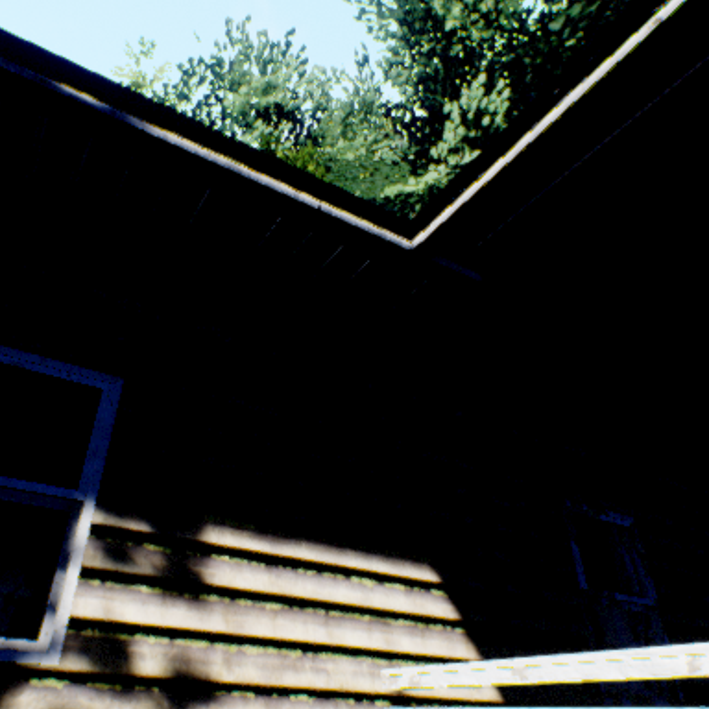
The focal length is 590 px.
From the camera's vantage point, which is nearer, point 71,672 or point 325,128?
point 71,672

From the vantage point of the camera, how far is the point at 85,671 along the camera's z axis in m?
2.84

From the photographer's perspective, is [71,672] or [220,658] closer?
[71,672]

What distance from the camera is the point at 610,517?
19.0 ft

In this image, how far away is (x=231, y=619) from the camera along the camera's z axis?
132 inches

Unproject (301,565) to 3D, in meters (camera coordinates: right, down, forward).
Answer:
(-0.36, 1.34, 3.76)

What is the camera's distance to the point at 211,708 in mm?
3099

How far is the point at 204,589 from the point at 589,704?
10.4 feet

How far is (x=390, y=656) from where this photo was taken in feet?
12.6

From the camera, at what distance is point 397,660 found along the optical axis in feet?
12.7

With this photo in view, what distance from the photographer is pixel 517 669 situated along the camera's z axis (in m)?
2.96

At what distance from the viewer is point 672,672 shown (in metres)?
2.40

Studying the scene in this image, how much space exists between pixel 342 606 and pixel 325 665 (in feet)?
1.18

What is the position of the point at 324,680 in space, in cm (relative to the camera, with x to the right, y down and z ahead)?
(-20, 193, 352)

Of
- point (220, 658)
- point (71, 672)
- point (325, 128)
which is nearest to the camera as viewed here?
point (71, 672)

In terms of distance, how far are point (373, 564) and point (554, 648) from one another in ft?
5.59

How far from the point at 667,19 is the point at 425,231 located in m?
1.59

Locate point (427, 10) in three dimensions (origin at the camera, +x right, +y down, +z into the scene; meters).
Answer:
(1.54, -7.67, 13.24)

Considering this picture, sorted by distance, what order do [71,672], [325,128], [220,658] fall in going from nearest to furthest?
1. [71,672]
2. [220,658]
3. [325,128]

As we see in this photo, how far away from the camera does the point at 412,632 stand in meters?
4.01

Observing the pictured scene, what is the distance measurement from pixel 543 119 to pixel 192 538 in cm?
301

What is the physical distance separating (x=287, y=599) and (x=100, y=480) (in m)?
1.33
